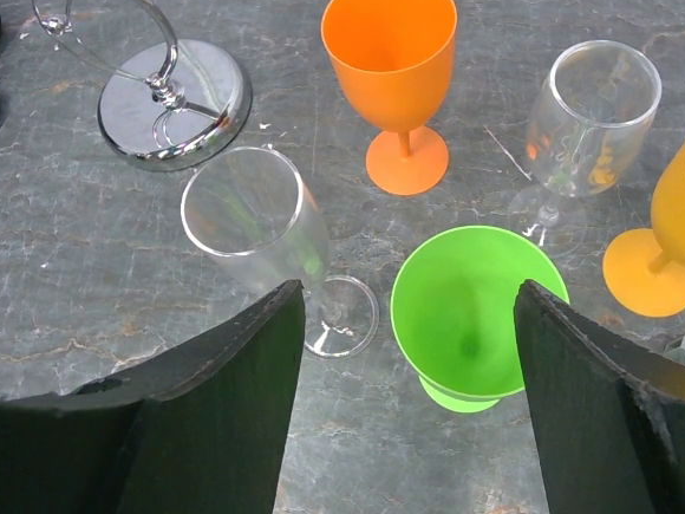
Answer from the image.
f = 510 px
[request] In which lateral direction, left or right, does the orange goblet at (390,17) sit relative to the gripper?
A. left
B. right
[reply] A
